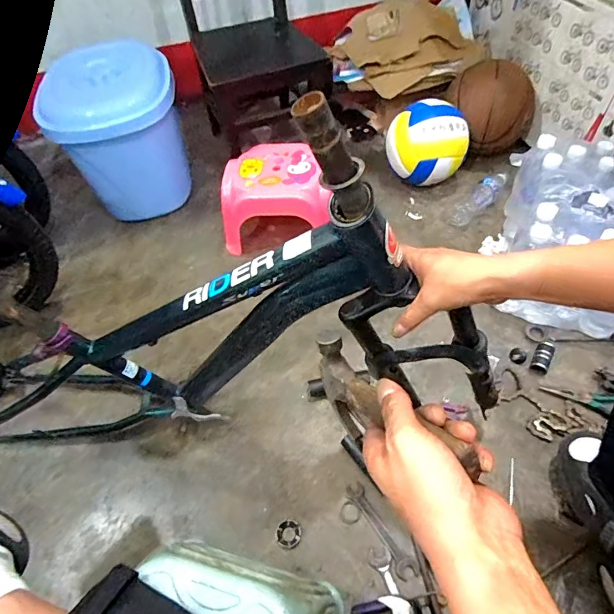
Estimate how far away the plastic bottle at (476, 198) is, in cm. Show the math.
Endpoints: (505, 173), (453, 226)
Physical size ~ 19.1 cm
Size in pixels = sqrt((505 - 453)**2 + (226 - 173)**2) = 74 px
Focal length ~ 430 px
Depth = focal length * physical size / size in pixels = 430 * 19.1 / 74 = 111.0 cm
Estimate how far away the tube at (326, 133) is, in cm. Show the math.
Endpoints: (300, 96), (348, 182)
Physical size ~ 8.2 cm
Size in pixels = sqrt((348 - 300)**2 + (182 - 96)**2) = 98 px
Depth = focal length * physical size / size in pixels = 430 * 8.2 / 98 = 36.0 cm
